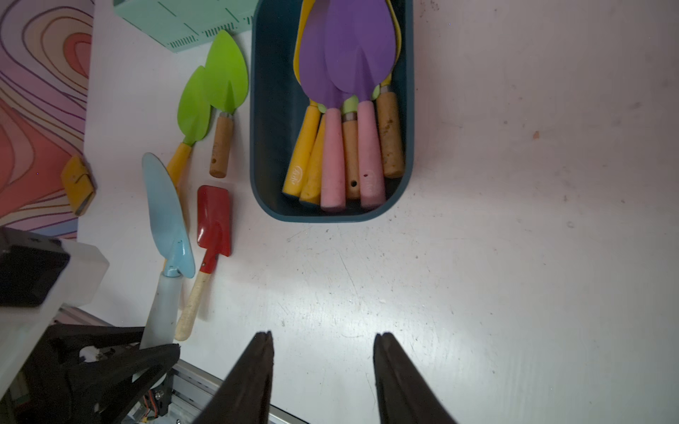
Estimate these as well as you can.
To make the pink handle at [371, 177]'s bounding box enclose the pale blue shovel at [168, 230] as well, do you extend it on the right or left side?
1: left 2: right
1
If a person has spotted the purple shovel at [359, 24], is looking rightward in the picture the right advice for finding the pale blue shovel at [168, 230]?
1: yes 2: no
2
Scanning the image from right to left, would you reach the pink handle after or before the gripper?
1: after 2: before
2
